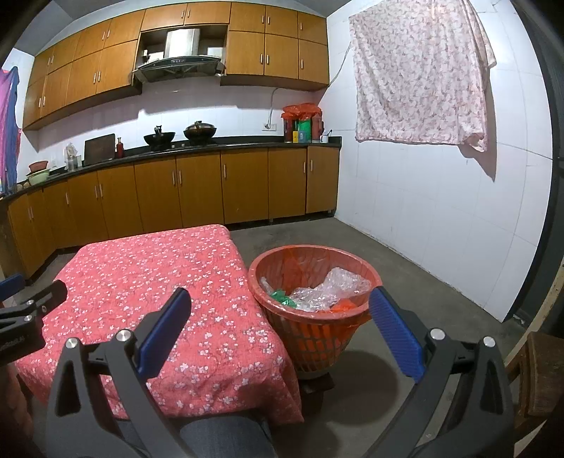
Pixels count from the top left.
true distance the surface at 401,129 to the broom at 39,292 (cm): broom not found
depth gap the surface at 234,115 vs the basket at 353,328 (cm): 165.5
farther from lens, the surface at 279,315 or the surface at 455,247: surface at 455,247
